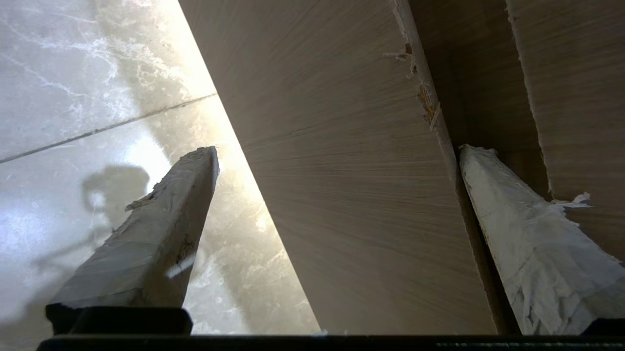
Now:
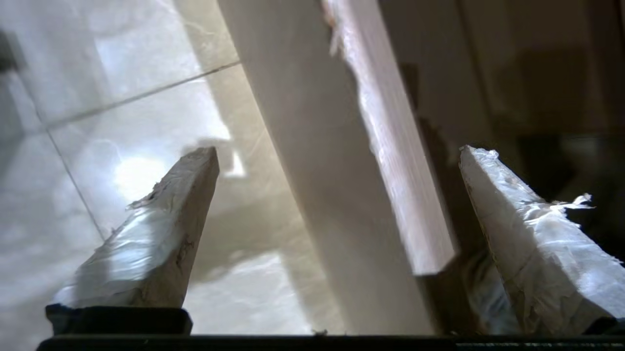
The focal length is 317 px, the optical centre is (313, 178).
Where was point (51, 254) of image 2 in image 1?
out of view
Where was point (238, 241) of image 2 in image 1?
hidden
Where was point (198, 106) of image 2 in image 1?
[56, 177]
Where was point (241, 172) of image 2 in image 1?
hidden
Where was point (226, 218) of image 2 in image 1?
hidden
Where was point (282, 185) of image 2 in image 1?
hidden
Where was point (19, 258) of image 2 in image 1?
out of view
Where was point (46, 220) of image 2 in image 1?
out of view
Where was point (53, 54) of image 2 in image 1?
out of view
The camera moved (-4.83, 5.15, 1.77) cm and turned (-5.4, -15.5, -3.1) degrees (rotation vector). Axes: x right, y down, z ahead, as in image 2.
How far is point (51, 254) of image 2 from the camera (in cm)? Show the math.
Same point in image 1: out of view, so can't triangulate
Depth by eye ≈ 48.5 cm
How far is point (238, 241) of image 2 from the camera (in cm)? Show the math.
Same point in image 1: hidden, so can't triangulate
Depth by eye ≈ 53.9 cm
